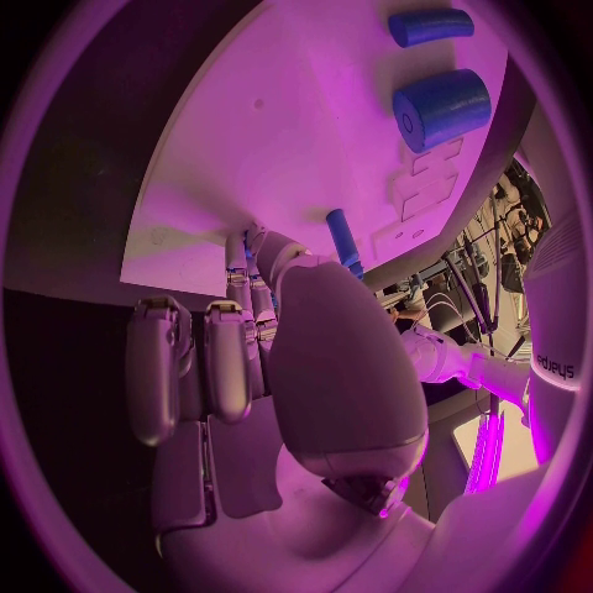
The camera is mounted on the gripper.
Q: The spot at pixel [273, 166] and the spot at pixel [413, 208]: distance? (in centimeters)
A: That's roughly 14.4 cm.
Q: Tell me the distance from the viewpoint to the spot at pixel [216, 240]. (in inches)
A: I'd estimate 5.4 in.
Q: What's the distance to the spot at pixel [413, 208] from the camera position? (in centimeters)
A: Somewhere near 13.6 cm.
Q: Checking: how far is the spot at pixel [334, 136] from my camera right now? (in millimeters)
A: Roughly 83 mm.
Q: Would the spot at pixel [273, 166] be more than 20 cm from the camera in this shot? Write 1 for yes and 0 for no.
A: 0
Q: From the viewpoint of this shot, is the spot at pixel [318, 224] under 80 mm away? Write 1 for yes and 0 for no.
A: 0
